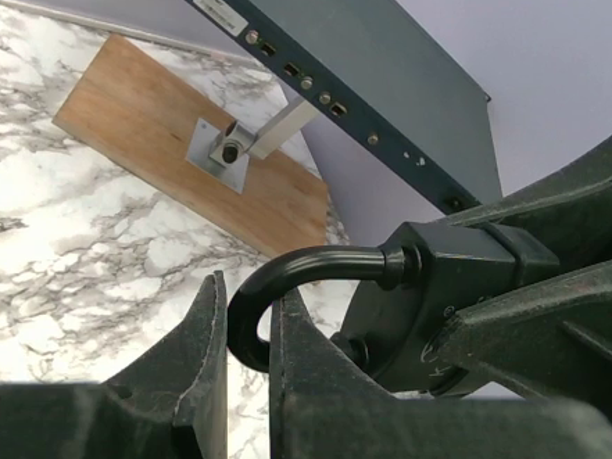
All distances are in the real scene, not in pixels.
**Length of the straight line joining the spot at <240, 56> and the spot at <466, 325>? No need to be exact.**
Approx. 0.97 m

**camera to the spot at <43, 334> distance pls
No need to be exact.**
Approx. 0.52 m

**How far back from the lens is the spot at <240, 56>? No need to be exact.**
Approx. 1.03 m

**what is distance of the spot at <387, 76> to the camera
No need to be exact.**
Approx. 0.61 m

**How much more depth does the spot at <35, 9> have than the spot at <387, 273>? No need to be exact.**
Approx. 0.57 m

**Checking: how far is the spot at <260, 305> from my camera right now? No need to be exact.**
Approx. 0.12 m

